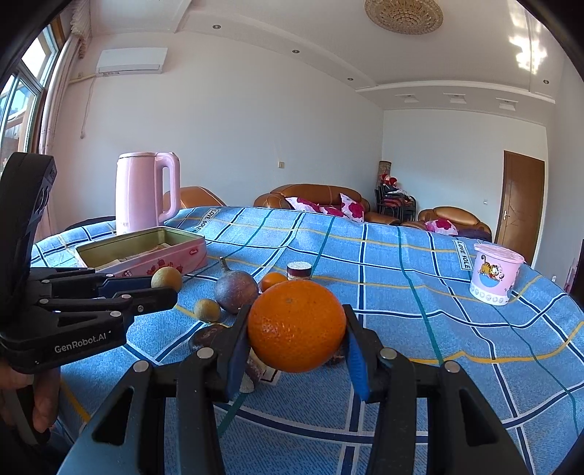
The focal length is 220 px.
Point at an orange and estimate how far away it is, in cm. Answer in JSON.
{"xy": [296, 322], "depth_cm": 8.8}
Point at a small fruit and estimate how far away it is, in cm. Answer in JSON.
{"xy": [167, 276], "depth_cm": 16.0}
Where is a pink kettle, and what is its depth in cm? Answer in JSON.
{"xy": [138, 178], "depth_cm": 40.9}
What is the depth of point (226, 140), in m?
2.308
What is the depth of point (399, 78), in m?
2.563
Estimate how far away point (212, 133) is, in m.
2.170
